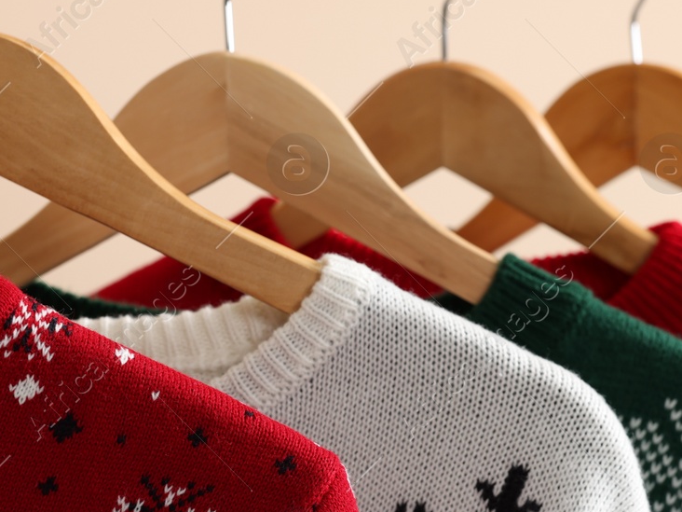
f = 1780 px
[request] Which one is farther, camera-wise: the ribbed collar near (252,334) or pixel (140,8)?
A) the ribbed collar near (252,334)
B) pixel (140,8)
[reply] B) pixel (140,8)
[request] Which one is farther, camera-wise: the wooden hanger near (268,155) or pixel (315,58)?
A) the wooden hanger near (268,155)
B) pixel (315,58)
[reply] B) pixel (315,58)
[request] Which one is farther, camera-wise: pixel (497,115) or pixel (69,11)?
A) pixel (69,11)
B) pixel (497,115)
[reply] A) pixel (69,11)
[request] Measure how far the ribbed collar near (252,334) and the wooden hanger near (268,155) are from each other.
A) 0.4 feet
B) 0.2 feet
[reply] A) 0.4 feet
